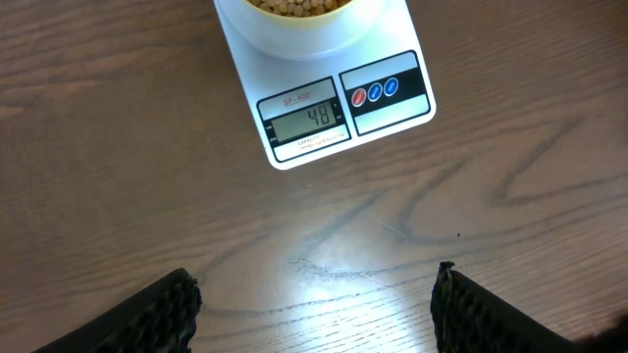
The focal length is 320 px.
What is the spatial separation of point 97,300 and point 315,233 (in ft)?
0.693

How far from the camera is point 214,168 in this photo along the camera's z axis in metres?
0.289

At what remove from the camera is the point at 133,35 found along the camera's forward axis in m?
0.285

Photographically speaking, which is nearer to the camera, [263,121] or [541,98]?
[263,121]

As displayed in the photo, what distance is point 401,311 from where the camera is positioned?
0.294 meters

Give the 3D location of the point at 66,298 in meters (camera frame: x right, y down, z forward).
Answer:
(-0.232, 0.112, 0.291)

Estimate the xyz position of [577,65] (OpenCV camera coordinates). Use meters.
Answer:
(0.238, -0.103, 0.288)

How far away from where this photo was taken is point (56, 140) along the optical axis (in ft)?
0.941

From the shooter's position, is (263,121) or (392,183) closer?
(263,121)

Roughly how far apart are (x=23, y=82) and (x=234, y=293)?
27.0cm

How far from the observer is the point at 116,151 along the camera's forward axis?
0.288m

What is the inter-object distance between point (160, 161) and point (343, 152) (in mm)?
167

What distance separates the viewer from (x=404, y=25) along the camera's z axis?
0.264 metres

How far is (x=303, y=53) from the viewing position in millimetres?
253

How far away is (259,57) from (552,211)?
298mm

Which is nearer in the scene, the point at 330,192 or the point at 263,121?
the point at 263,121

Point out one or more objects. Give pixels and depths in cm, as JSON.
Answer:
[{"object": "scale", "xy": [334, 112], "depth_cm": 26.9}]

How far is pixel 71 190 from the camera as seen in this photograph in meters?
0.288
